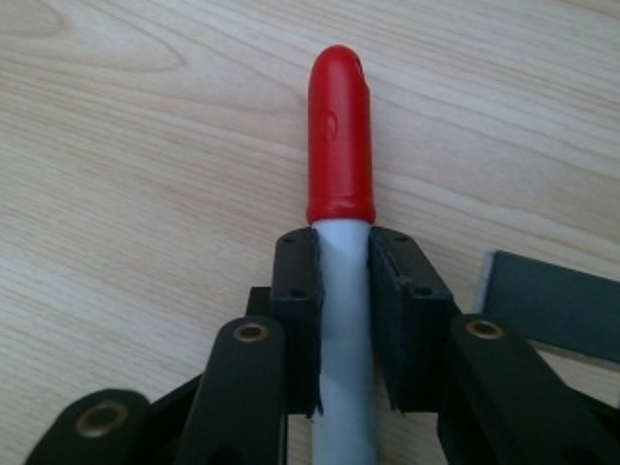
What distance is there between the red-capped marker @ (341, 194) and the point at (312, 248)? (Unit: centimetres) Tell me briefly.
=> Between the red-capped marker @ (341, 194) and the point at (312, 248), the distance is 1.3 cm.
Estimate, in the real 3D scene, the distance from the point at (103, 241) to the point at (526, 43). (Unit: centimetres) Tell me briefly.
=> The point at (103, 241) and the point at (526, 43) sit about 13.4 cm from each other.
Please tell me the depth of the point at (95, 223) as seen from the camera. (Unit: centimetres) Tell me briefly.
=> The point at (95, 223) lies at roughly 11.6 cm from the camera.
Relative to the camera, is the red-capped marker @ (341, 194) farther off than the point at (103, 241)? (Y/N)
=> N
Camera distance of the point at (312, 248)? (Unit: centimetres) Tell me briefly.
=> The range from the camera to the point at (312, 248) is 8.6 cm.
